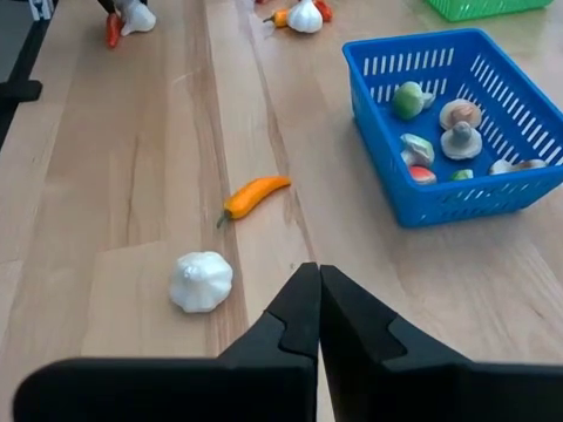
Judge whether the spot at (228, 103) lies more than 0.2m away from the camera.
Yep

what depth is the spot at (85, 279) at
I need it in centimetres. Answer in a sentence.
From the lens, the spot at (85, 279) is about 24cm away.

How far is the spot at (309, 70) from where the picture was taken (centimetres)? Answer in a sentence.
The camera is separated from the spot at (309, 70) by 37cm.

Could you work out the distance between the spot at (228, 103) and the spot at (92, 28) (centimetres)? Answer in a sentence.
distance from the spot at (228, 103) to the spot at (92, 28) is roughly 22cm

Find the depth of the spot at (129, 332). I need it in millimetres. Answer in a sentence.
Along the camera's viewing axis, the spot at (129, 332) is 218mm out.

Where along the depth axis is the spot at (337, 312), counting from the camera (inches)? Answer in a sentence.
Relative to the camera, the spot at (337, 312) sits at a depth of 3in.

